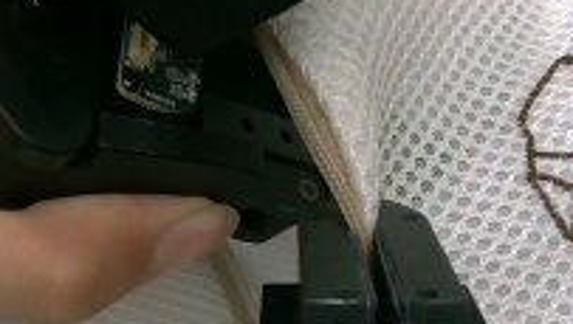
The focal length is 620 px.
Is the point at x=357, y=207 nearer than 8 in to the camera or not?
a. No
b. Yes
b
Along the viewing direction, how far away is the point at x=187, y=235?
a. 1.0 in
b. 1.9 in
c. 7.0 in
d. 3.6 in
d
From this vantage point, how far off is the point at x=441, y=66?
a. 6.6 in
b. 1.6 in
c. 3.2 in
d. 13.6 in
a
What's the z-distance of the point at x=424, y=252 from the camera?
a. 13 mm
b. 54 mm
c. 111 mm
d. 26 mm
c
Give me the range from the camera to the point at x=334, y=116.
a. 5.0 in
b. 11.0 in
a
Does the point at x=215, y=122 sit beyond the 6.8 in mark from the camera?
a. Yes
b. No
b
